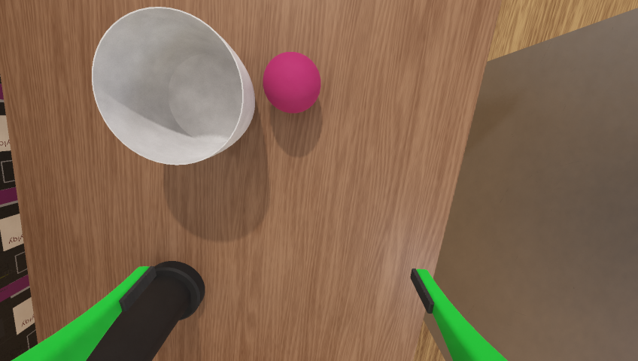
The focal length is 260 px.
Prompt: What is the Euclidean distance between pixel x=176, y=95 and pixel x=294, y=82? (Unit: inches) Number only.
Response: 7

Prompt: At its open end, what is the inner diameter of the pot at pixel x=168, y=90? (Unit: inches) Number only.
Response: 5

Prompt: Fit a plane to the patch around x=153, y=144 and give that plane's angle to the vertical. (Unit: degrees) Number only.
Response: 5

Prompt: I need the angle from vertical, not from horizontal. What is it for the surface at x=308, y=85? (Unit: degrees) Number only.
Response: 52

